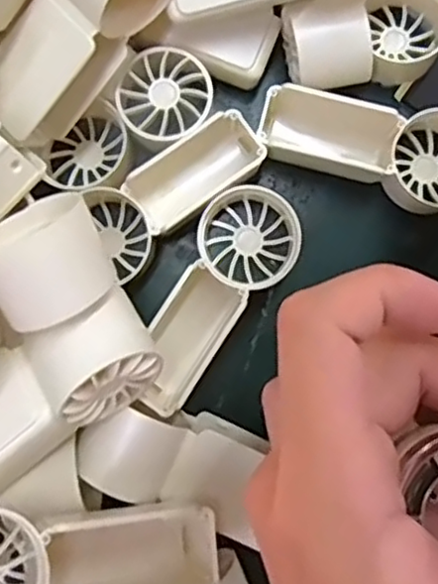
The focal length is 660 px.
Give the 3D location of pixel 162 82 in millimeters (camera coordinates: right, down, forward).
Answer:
(-23, -85, 260)

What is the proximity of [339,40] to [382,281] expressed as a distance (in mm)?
133

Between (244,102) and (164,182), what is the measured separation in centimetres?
5.1

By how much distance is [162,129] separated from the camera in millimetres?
261

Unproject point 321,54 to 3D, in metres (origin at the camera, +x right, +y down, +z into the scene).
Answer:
(0.042, -0.097, 0.257)

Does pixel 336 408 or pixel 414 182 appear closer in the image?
pixel 336 408

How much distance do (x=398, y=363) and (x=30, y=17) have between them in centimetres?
17.1

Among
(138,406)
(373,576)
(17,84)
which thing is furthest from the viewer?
(138,406)

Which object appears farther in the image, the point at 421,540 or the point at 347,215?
the point at 347,215

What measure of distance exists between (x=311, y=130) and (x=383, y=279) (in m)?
0.14

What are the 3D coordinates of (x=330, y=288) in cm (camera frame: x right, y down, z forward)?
(2.7, -0.2, 16.4)

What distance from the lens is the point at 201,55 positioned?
26.5 centimetres

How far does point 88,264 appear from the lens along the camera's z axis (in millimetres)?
222

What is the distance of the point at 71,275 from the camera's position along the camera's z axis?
214mm

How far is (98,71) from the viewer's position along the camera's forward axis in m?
0.25

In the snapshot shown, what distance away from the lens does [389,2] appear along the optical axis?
28.4cm

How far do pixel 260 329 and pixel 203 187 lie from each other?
0.07 metres

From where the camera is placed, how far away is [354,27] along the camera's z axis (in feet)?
0.83

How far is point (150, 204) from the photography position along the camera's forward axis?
0.29 m

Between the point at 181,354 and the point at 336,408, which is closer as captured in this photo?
the point at 336,408

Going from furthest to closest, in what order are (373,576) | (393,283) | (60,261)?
1. (60,261)
2. (393,283)
3. (373,576)

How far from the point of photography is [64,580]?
0.812 ft

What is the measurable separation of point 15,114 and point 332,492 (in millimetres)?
170
